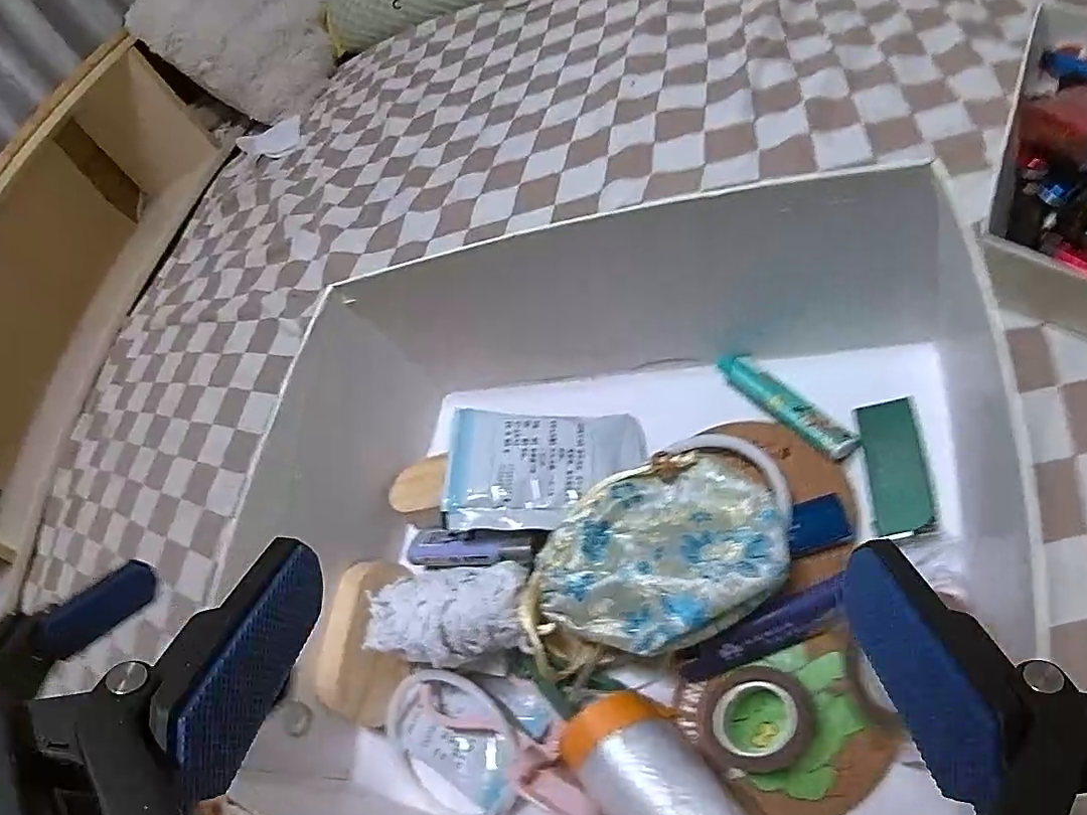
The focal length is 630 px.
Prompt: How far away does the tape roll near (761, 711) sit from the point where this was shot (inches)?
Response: Around 7.6 in.

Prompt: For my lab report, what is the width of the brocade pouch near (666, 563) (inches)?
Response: My estimate is 4.0 in.

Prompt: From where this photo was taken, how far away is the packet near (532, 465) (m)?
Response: It's roughly 0.285 m from the lens.

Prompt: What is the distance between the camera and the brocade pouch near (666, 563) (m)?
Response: The brocade pouch near (666, 563) sits about 0.211 m away.

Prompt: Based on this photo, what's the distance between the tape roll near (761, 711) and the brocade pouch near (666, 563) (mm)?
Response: About 66 mm.

